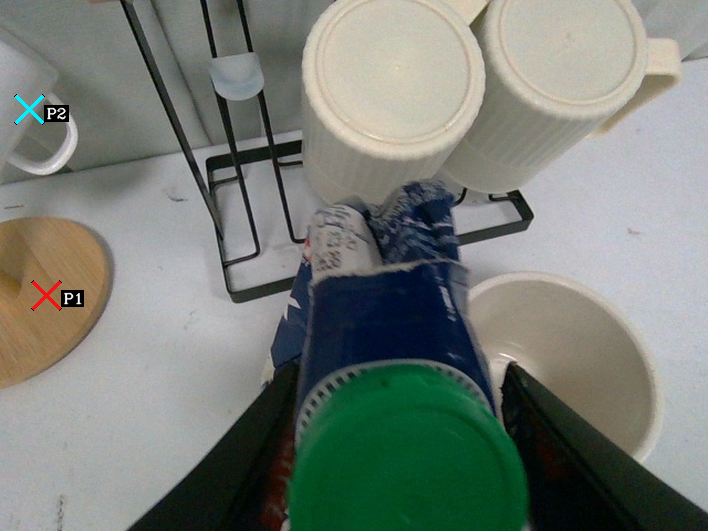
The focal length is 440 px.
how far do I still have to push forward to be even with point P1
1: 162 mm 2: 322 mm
1
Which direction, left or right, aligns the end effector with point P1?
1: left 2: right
1
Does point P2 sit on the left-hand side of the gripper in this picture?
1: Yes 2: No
1
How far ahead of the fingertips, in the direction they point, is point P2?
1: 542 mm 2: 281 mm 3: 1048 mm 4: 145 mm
4
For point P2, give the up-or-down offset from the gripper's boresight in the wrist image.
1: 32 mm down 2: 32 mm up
2
